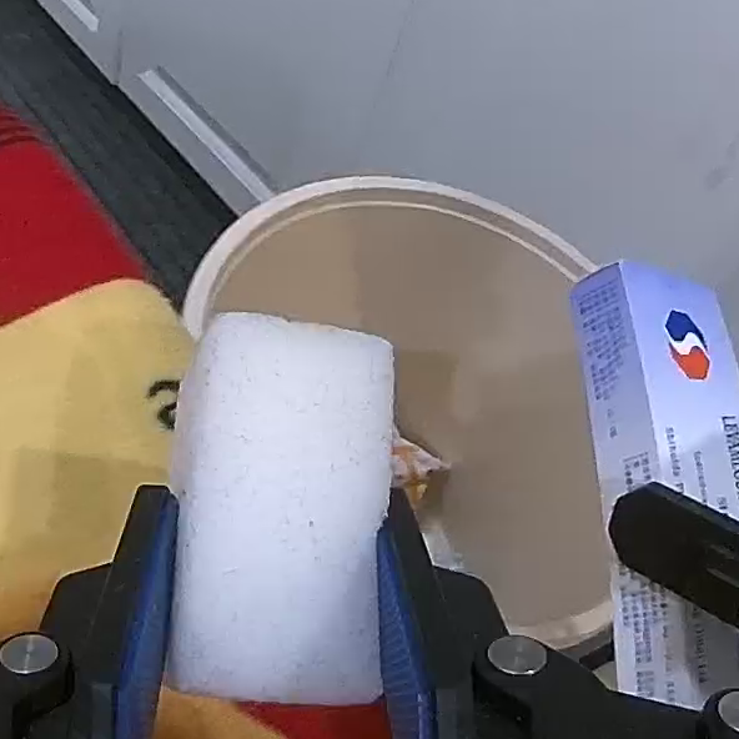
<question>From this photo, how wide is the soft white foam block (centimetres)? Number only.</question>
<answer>3.0</answer>
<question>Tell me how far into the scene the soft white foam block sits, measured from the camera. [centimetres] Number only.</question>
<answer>11.1</answer>
